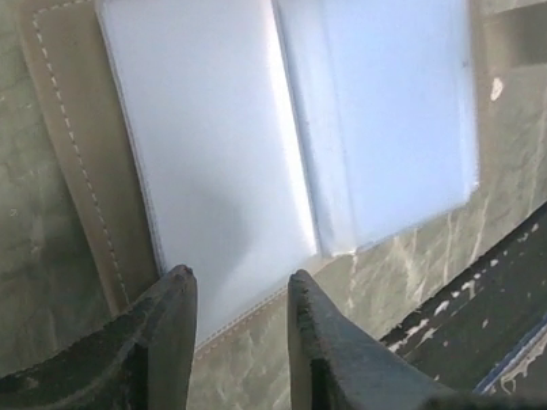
Q1. How far away from the viewer does the spot at pixel (278, 323) sit?
A1. Roughly 196mm.

Q2. How far away from the viewer does the spot at pixel (185, 64) sit?
A2. Roughly 156mm.

Q3. How far away from the viewer does the spot at pixel (76, 128) sit?
A3. Roughly 141mm.

Q4. How far away from the viewer does the spot at pixel (497, 315) sit?
A4. Roughly 291mm.

Q5. How far away from the viewer does the spot at pixel (508, 179) sit?
A5. Roughly 279mm.

Q6. How far away from the viewer does the spot at pixel (384, 326) sit?
A6. Roughly 235mm.

